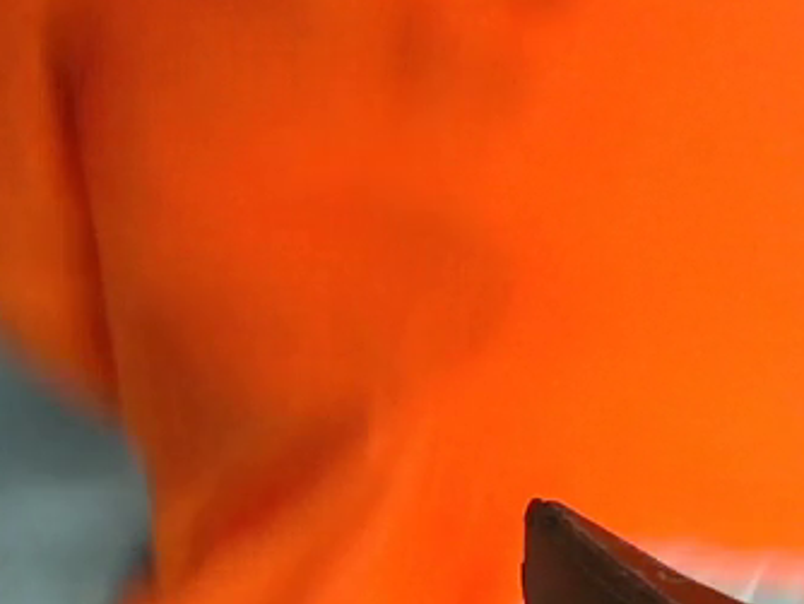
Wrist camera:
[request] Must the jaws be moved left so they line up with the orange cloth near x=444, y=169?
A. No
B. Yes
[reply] A.
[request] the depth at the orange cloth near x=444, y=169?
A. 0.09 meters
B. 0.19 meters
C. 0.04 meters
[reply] B.
